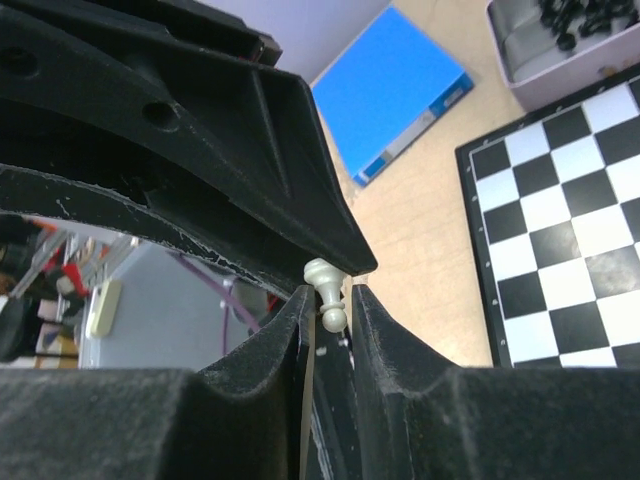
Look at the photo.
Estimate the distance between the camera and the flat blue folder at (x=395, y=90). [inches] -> It's 19.6 inches away.
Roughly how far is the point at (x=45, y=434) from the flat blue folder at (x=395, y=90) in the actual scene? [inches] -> The distance is about 20.2 inches.
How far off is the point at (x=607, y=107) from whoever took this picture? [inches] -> It's about 12.6 inches away.
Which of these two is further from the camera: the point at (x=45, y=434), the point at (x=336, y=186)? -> The point at (x=336, y=186) is the farther one.
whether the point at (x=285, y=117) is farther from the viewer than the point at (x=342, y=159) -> no
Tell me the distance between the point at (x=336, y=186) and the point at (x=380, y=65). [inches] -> 17.1 inches or so.
